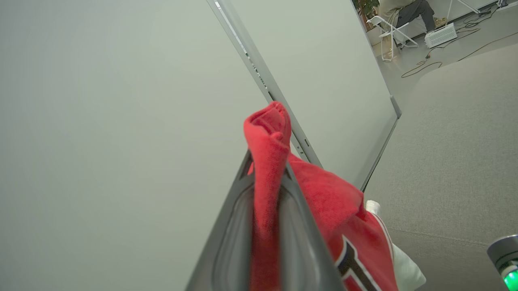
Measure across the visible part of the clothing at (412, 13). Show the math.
Actual span ≈ 46.6 cm
Opposite edges: (399, 12), (432, 16)
Span in pixels = √((432 - 399)² + (16 - 12)²) = 33 px
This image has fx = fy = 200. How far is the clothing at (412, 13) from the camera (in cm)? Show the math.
Distance from the camera = focal length · actual span / span in pixels = 200 · 46.6 / 33 = 282.4 cm
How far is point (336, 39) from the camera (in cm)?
103.0
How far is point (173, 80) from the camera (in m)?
0.517
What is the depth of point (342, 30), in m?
1.080
